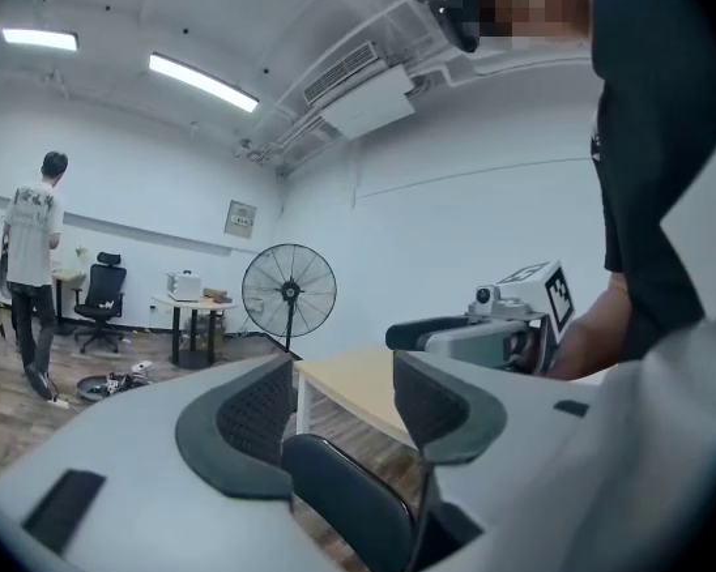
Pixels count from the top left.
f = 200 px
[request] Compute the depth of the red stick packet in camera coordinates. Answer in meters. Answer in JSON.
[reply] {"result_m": null}
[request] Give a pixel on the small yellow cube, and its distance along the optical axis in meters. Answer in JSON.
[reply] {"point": null, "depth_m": null}
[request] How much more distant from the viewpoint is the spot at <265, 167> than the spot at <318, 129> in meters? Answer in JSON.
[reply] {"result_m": 0.77}
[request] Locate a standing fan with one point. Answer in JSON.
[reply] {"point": [289, 294]}
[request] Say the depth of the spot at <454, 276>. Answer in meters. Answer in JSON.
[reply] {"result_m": 1.51}
